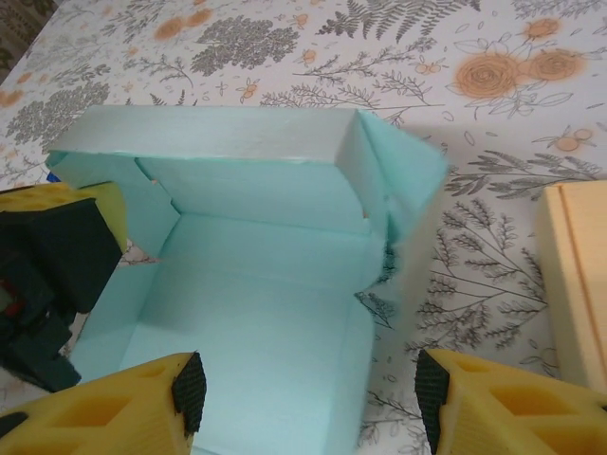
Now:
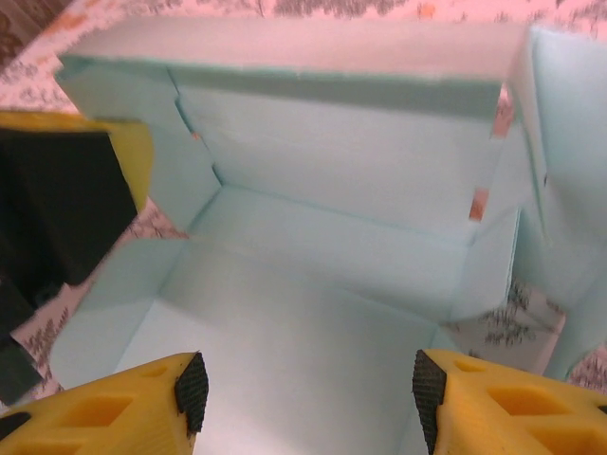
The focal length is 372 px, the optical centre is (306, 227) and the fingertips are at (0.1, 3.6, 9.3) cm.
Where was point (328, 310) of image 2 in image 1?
[276, 298]
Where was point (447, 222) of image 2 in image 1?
[349, 221]
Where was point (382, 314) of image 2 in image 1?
[315, 295]
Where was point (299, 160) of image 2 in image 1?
[233, 190]
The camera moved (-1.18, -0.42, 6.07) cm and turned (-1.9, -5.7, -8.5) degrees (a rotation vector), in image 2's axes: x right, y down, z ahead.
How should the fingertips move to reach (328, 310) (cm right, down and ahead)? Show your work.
Match in image 1: (276, 298)
Lens distortion: small
Without the rotation = (276, 298) rotated by (1.9, 5.7, 8.5) degrees = (304, 283)
Shift in y = 283 - 310 = -27 px
Pixels from centre = 283 - 227 = 56 px
Depth = (focal length · move down - pixels from centre · move ahead) / shift = (372 · (-0.42) - 56 · 6.07) / (-27) = (-156.24 - 339.92) / (-27) = -496.16 / (-27) = 18.4 cm
Right of the camera = (x - centre x) · depth / focal length = (328 - 306) · 18.4 / 372 = 1.1 cm
Down from the camera = (y - centre y) · depth / focal length = (310 - 227) · 18.4 / 372 = 4.1 cm
Offset = (right, down, depth) - fingertips = (1.1, 4.1, 18.4) - (0.1, 3.6, 9.3) = (1.0, 0.5, 9.1) cm
Between the fingers? no
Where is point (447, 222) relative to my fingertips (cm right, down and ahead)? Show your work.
Match in image 1: (349, 221)
Lens distortion: small
Without the rotation = (349, 221) rotated by (1.9, 5.7, 8.5) degrees = (388, 218)
Shift in x = 388 - 447 = -59 px
Pixels from centre = 388 - 306 = 82 px
Depth = (focal length · move right - pixels from centre · move ahead) / shift = (372 · (-1.18) - 82 · 6.07) / (-59) = (-438.96 - 497.74) / (-59) = -936.7 / (-59) = 15.9 cm
Right of the camera = (x - centre x) · depth / focal length = (447 - 306) · 15.9 / 372 = 6.0 cm
Down from the camera = (y - centre y) · depth / focal length = (222 - 227) · 15.9 / 372 = -0.2 cm
Offset = (right, down, depth) - fingertips = (6.0, -0.2, 15.9) - (0.1, 3.6, 9.3) = (5.9, -3.8, 6.6) cm
Between the fingers? no
